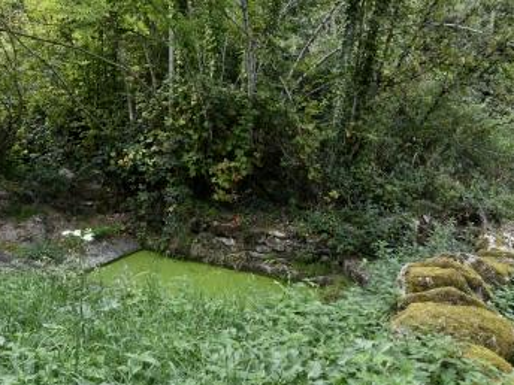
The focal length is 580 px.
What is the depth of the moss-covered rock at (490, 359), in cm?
252.0
